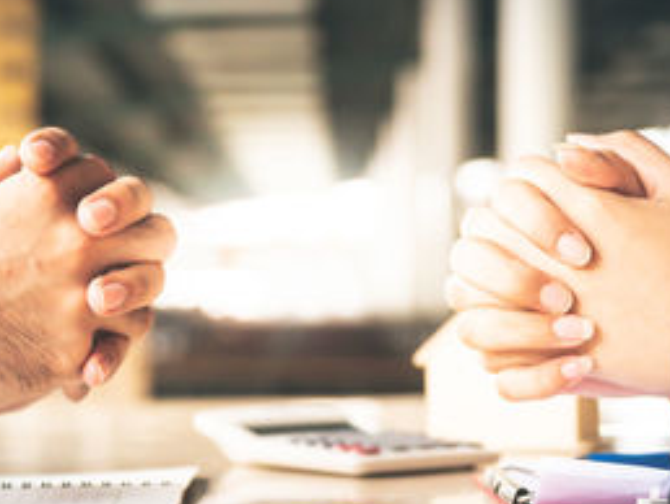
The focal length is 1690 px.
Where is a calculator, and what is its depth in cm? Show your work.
Position in the image: (331, 440)
Edge pixels: (196, 424), (497, 455)
Size in pixels = √((497 − 196)² + (455 − 424)²) = 303 px
Actual size ≈ 15.3 cm
Distance from the camera = focal length × actual size ÷ size in pixels = 1690 × 15.3 ÷ 303 = 85.3 cm
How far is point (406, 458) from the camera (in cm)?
80.9
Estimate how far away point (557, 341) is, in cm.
72.1
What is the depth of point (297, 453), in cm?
82.7
